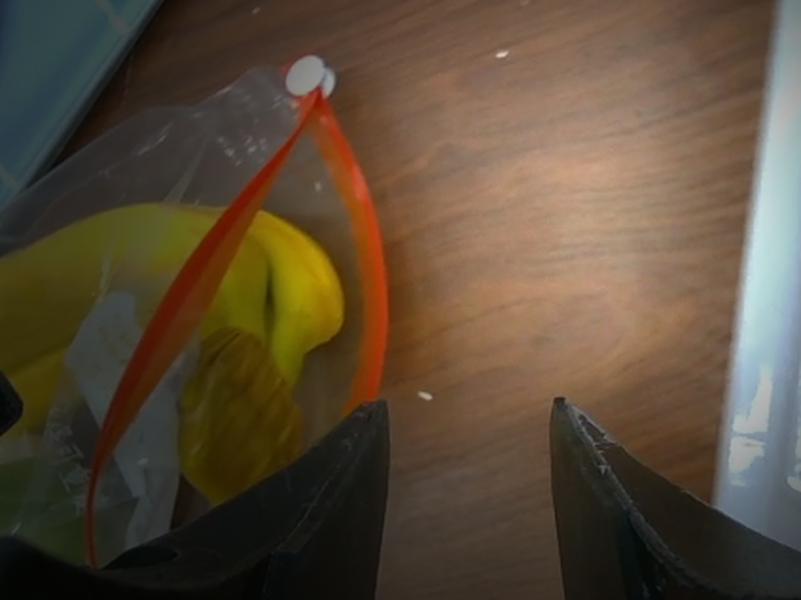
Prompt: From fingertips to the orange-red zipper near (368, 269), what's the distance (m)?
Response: 0.161 m

